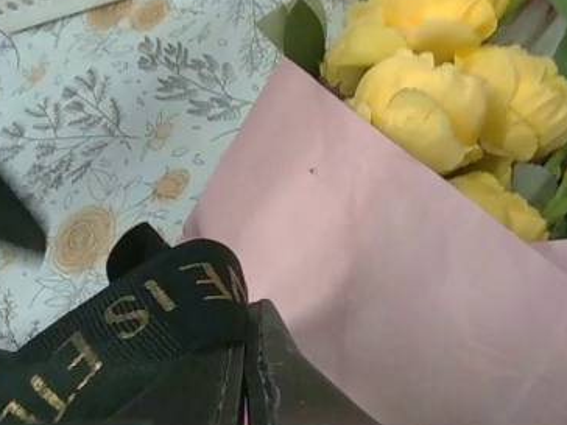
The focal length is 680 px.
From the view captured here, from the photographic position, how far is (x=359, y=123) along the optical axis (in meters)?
0.208

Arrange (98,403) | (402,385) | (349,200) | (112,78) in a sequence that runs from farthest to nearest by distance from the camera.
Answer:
(112,78)
(349,200)
(402,385)
(98,403)

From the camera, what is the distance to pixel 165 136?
355mm

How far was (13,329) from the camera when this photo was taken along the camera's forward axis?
0.329 m

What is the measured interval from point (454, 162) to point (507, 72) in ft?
0.141

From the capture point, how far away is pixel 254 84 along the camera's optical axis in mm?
347

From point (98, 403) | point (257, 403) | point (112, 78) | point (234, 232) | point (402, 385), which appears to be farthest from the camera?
point (112, 78)

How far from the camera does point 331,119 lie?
0.714ft

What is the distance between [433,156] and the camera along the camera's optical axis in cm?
19.4

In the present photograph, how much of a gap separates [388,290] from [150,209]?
183 mm

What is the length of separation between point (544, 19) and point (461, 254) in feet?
0.521

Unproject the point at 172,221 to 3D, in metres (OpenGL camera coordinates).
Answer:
(-0.054, -0.005, -0.321)

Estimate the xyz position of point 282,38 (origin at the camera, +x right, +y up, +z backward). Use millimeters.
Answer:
(-1, 67, -260)

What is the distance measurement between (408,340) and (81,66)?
329mm

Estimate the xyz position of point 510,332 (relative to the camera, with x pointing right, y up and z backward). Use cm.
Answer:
(5.0, -2.6, -15.0)

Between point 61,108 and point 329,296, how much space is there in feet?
0.918

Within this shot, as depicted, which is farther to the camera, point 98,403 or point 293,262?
point 293,262

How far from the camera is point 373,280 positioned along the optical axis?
18.1 cm

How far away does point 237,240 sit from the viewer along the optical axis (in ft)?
0.751

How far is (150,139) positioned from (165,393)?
28.3 centimetres

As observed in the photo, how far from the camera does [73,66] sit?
42.8cm

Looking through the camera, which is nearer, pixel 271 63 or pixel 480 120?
pixel 480 120

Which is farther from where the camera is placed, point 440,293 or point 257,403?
point 440,293
